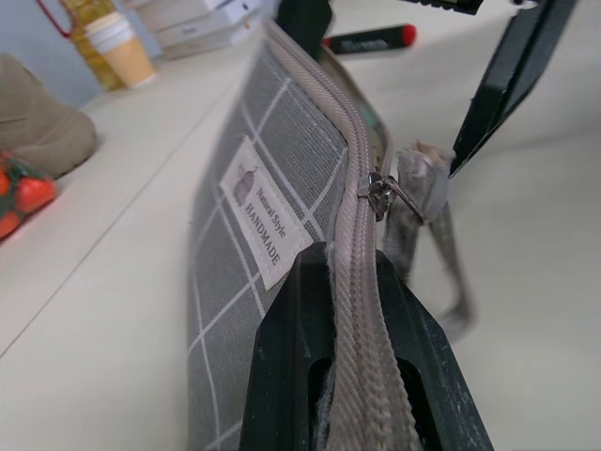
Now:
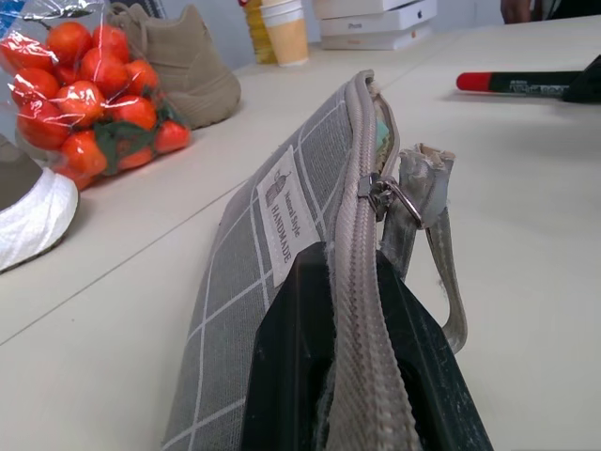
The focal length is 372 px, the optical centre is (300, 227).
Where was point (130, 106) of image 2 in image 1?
out of view
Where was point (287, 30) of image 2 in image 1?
[124, 51]
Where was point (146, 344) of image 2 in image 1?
[68, 396]
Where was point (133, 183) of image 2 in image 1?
[8, 253]
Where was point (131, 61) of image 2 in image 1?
out of view
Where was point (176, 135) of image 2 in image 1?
[38, 190]
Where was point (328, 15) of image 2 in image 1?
[160, 26]
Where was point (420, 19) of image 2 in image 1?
[247, 10]
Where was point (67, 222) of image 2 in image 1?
out of view
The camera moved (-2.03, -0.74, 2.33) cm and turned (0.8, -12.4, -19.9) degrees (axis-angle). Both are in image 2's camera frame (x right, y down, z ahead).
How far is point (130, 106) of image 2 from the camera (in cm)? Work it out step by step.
In image 1: out of view, so can't triangulate
Depth: about 34.4 cm
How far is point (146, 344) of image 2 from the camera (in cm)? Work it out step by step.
In image 1: (68, 396)
Lens distortion: small
With the camera's turn undone = (68, 396) rotated by (-0.8, 12.4, 19.9) degrees = (128, 316)
Shift in y = 316 - 344 = -28 px
Pixels from centre = 316 - 227 = 89 px
Depth = (focal length * move down - pixels from centre * move ahead) / shift = (372 * (-0.74) - 89 * 2.33) / (-28) = (-275.28 - 207.37) / (-28) = -482.65 / (-28) = 17.2 cm
